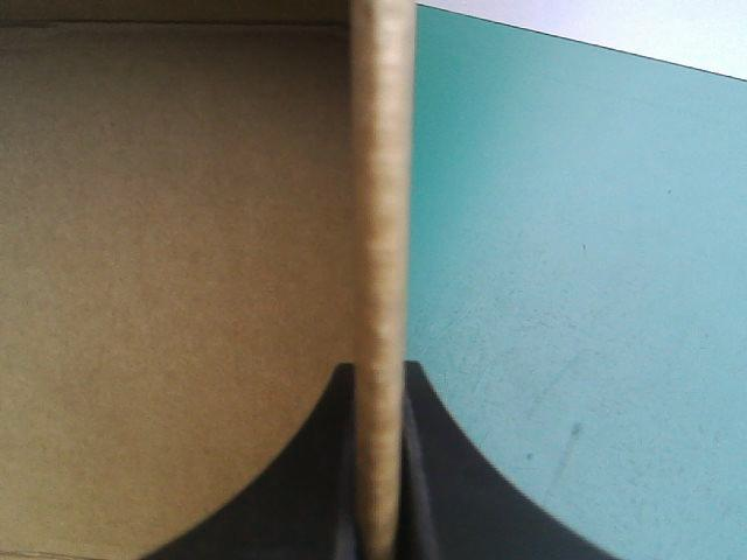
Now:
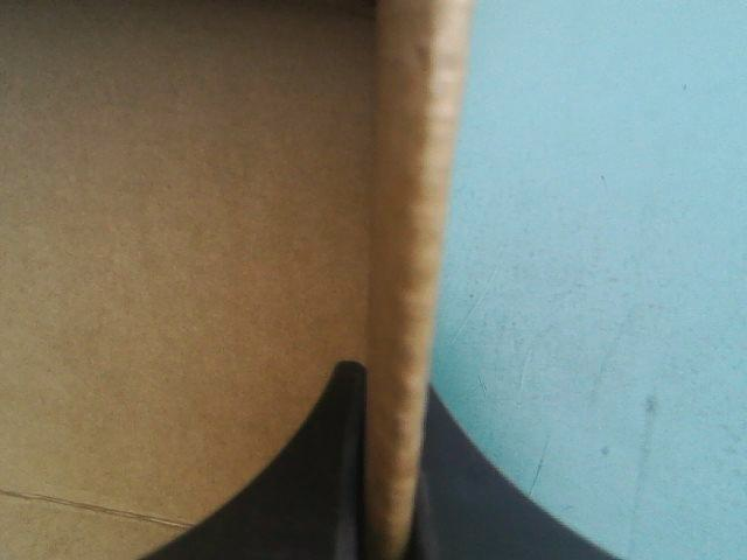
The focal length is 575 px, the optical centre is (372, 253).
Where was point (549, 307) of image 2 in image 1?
[514, 335]
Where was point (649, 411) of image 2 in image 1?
[573, 434]
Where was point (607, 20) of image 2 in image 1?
[621, 128]
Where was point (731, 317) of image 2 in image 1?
[660, 378]
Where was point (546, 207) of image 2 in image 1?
[534, 258]
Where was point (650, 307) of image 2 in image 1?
[596, 354]
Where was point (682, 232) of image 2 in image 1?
[638, 303]
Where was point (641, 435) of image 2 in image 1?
[561, 451]
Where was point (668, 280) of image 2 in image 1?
[616, 337]
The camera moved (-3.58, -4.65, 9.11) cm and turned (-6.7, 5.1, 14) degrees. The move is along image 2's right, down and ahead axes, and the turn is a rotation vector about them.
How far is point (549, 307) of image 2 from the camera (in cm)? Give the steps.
Match in image 1: (514, 335)
Lens distortion: small
Corrected for the turn = (514, 335) rotated by (6.7, -5.1, -14) degrees = (467, 237)
Shift in x = 467 - 549 = -82 px
Pixels from centre = 467 - 372 = 95 px
Depth = (focal length × move right - pixels from centre × move ahead) / shift = (575 × (-3.58) - 95 × 9.11) / (-82) = (-2058.5 - 865.45) / (-82) = -2923.95 / (-82) = 35.7 cm
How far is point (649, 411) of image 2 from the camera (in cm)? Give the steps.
Match in image 1: (573, 434)
Lens distortion: small
Corrected for the turn = (573, 434) rotated by (6.7, -5.1, -14) degrees = (541, 314)
Shift in x = 541 - 649 = -108 px
Pixels from centre = 541 - 372 = 169 px
Depth = (focal length × move right - pixels from centre × move ahead) / shift = (575 × (-3.58) - 169 × 9.11) / (-108) = (-2058.5 - 1539.59) / (-108) = -3598.09 / (-108) = 33.3 cm
